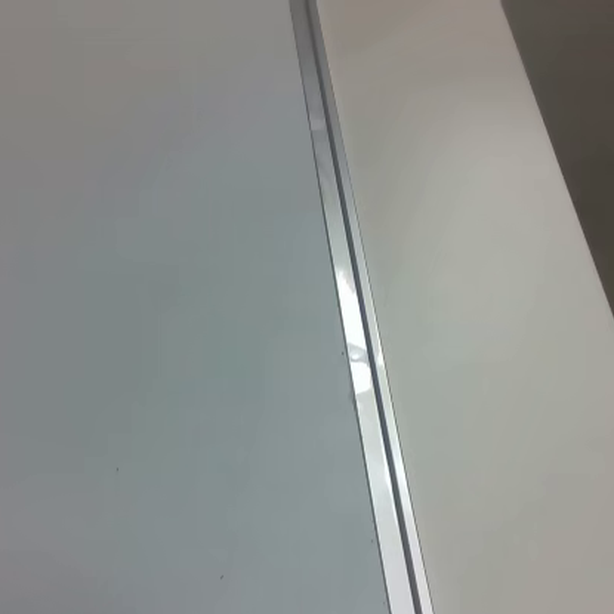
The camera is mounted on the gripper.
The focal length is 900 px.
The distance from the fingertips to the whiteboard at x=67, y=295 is 39.2 cm.
